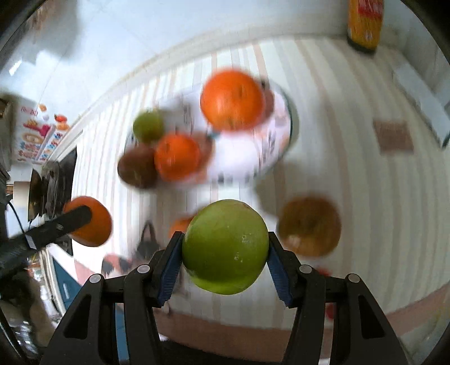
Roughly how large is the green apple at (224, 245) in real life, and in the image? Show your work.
True size ≈ 4.9 cm
Edge pixels: (185, 232), (266, 261)
Apparent size = √((266 - 185)² + (261 - 232)²) = 86 px
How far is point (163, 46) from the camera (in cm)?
24.8
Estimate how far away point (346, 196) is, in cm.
16.5
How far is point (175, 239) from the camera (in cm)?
10.1
